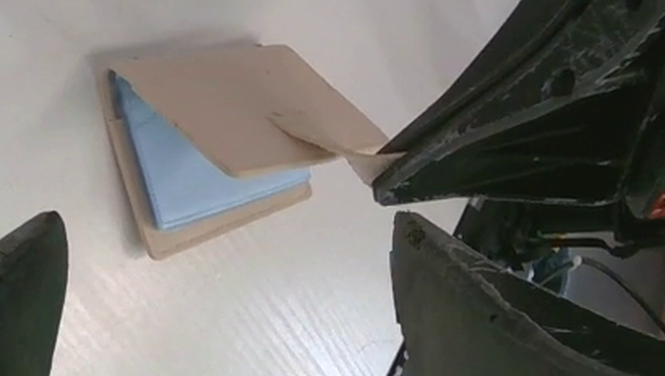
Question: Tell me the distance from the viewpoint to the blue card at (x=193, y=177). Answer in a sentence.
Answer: Its depth is about 291 millimeters.

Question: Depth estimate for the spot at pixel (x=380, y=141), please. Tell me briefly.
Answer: Roughly 290 millimeters.

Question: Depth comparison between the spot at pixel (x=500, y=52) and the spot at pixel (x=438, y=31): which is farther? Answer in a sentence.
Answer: The spot at pixel (x=438, y=31) is the more distant one.

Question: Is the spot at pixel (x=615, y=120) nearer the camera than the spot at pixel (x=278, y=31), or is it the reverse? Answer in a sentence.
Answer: The spot at pixel (x=615, y=120) is in front.

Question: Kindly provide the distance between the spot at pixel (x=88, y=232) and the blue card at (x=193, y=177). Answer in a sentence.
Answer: I'd say 54 millimeters.

